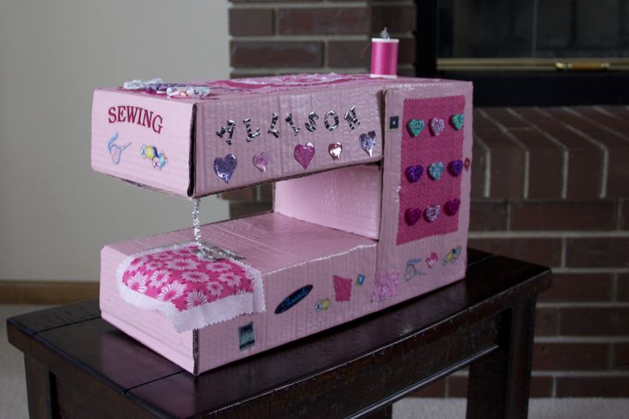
farther from camera: the spot at pixel <487, 287> or the spot at pixel <143, 297>? Tell me briefly.
=> The spot at pixel <487, 287> is more distant.
Estimate the camera's range to the pink thread spool. (in m) Tell me briefly.
=> 1.23 m, roughly.
Depth estimate for the spot at pixel <100, 100>, please. (in m) Tell me briefly.
=> 1.09 m, roughly.
How far does the camera sit from the spot at pixel <399, 264>? (in m) Tell me briefly.
=> Maybe 1.20 m.
How far does the spot at pixel <143, 297> sit from the pink thread spool located at <384, 56>? (in m) Tell me briefly.
=> Roughly 0.37 m in a straight line.
Tell me the distance between the spot at pixel <100, 100> and the spot at pixel <399, 264>. (in m) Tell me briefly.
=> approx 0.34 m
